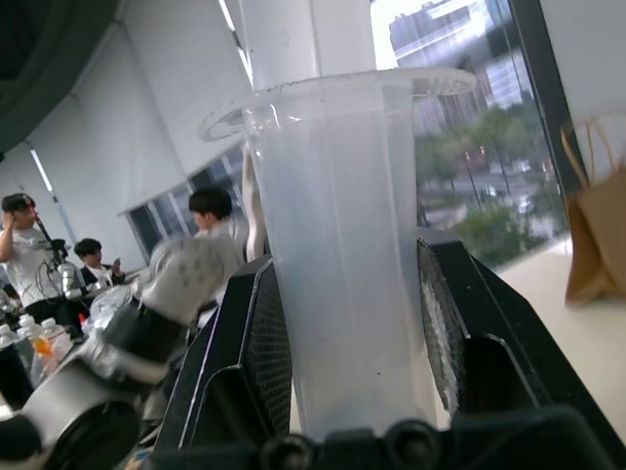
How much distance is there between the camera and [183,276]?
11.76 inches

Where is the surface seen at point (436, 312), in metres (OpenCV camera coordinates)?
(0.024, 0.015, 0.077)

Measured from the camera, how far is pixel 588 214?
49.7 cm

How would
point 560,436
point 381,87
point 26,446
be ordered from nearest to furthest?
1. point 560,436
2. point 381,87
3. point 26,446

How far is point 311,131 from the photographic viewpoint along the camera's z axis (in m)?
0.077

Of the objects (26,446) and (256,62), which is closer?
(256,62)

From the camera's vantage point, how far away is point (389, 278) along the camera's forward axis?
3.30 inches

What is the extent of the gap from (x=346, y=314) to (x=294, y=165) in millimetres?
33

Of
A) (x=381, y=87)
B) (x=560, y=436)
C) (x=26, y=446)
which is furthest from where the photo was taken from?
(x=26, y=446)

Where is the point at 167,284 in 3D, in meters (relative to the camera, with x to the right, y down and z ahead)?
(-0.106, 0.036, 0.294)

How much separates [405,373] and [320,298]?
0.085ft

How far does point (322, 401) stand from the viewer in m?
0.090

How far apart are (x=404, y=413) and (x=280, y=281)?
4.1 cm

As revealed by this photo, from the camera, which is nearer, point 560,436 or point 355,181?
point 560,436

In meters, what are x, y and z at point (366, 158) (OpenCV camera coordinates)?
(0.010, -0.015, 0.078)

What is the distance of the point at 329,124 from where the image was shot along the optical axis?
0.076 meters

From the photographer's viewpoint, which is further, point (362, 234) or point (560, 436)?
point (362, 234)

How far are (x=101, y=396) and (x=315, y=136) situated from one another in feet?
0.888

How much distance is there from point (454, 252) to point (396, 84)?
33 mm

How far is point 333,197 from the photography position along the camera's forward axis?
0.259 ft

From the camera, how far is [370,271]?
0.083 meters

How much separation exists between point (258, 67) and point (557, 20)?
3.268 feet

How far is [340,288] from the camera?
83 millimetres
